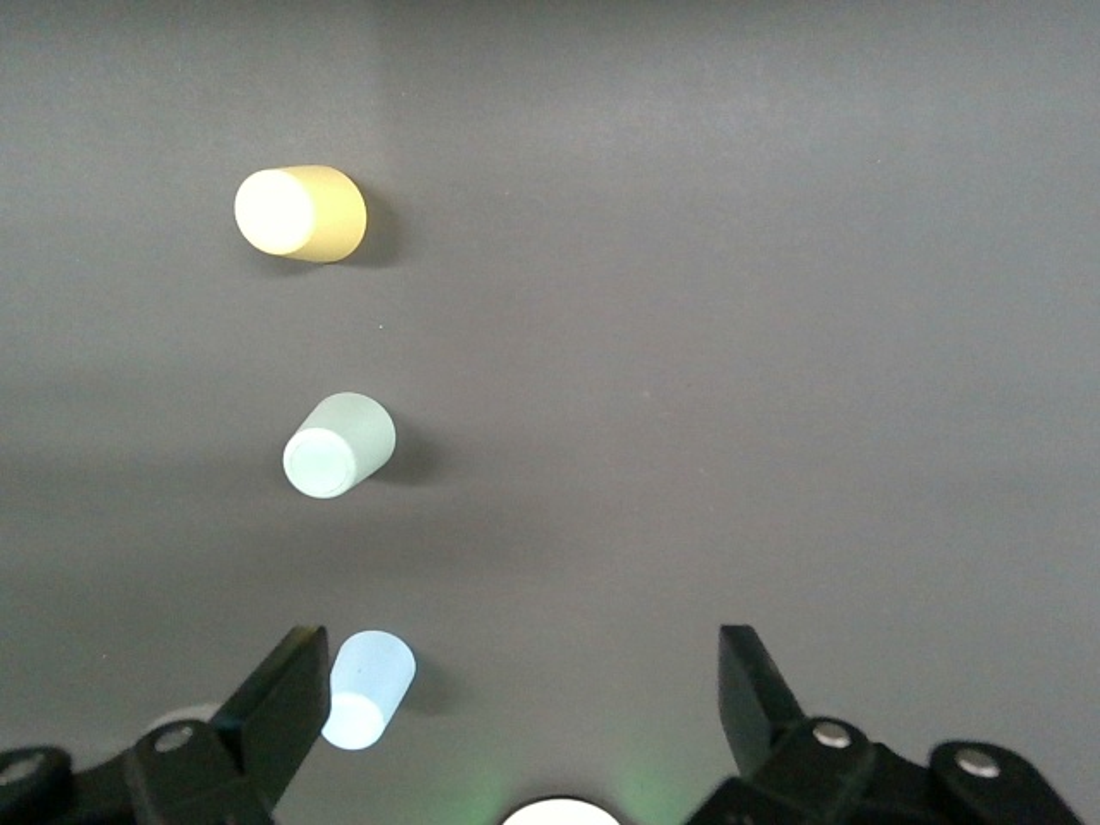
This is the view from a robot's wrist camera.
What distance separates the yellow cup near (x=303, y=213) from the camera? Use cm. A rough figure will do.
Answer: 46
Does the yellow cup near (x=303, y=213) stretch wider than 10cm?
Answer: nope
